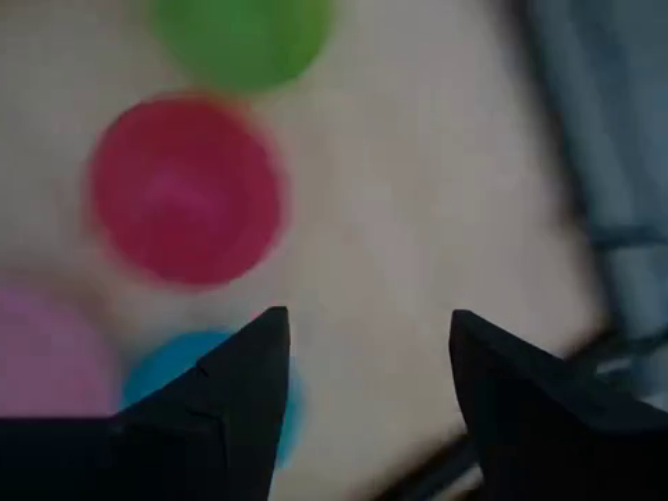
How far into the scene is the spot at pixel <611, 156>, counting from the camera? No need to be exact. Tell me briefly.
The distance between the lens and the spot at pixel <611, 156> is 44 centimetres.
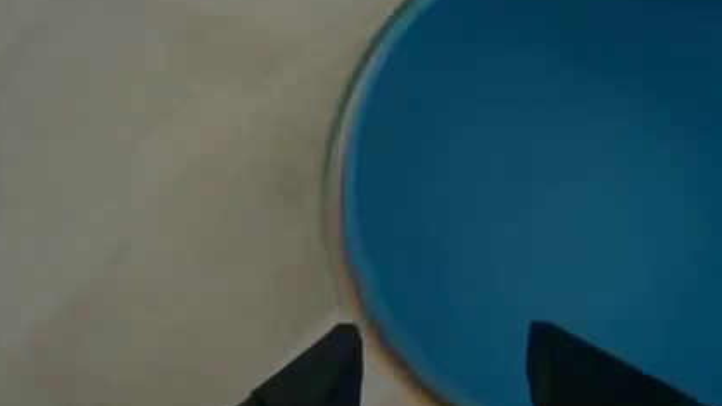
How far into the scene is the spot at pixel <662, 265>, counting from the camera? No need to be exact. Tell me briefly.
The distance between the lens and the spot at pixel <662, 265> is 21 centimetres.
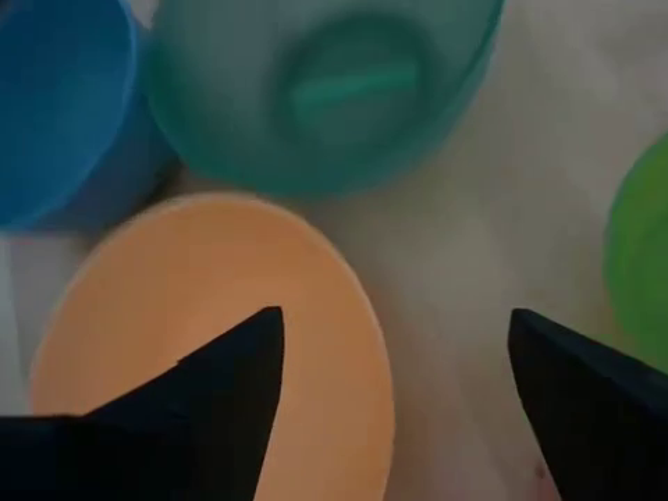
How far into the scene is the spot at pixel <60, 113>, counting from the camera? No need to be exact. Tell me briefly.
The distance between the lens and the spot at pixel <60, 113> is 31 centimetres.
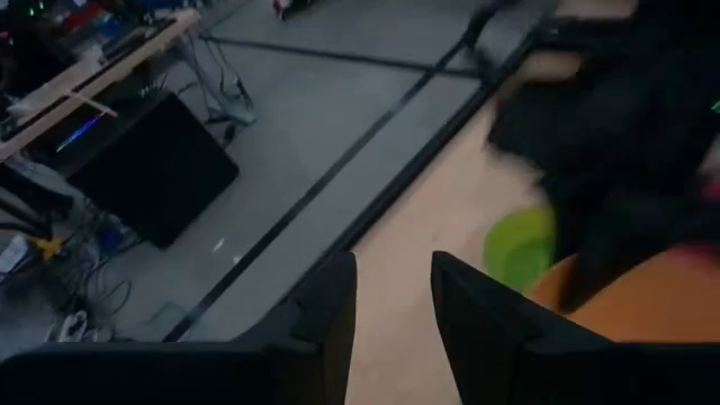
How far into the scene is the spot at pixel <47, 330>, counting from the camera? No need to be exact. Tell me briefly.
The distance between the lens and the spot at pixel <47, 330> is 191 centimetres.
